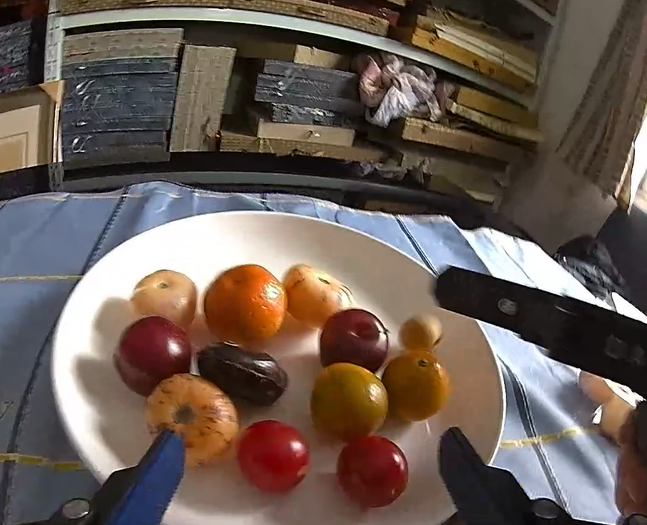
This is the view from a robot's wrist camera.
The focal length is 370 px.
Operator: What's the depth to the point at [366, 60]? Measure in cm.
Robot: 123
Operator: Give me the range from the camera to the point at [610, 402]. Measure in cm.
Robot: 22
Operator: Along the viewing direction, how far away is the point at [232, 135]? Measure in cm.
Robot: 120
